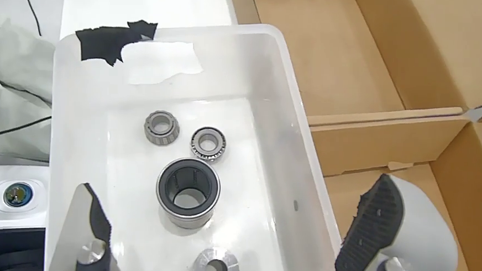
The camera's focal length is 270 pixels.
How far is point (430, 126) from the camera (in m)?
0.261
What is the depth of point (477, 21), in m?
0.302
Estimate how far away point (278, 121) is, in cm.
25.4
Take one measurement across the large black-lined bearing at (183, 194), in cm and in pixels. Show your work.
Real span ≈ 4.9 cm
Edge pixels: (162, 208), (216, 174)
Span in the image = √((216 − 162)² + (208 − 174)²) = 64 px
